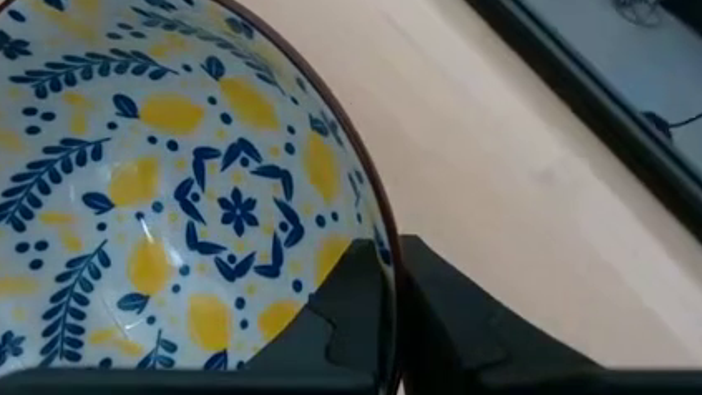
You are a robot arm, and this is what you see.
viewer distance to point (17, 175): 14.1 centimetres.
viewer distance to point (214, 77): 12.6 centimetres.
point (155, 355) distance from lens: 14.5 centimetres.
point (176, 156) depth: 14.3 centimetres.
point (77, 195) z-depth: 14.7 centimetres.
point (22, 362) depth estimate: 13.9 centimetres.
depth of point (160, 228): 15.0 centimetres.
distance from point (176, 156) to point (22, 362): 6.8 centimetres.
